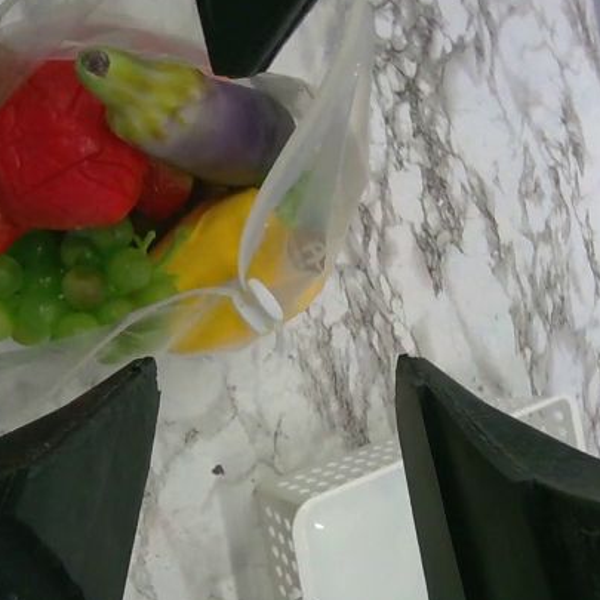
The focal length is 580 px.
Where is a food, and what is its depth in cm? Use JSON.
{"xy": [217, 129], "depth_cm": 19.5}
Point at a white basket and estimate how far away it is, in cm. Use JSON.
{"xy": [338, 529], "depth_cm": 47.3}
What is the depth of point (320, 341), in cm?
48.0
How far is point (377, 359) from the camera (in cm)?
50.7
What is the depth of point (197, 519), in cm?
41.7
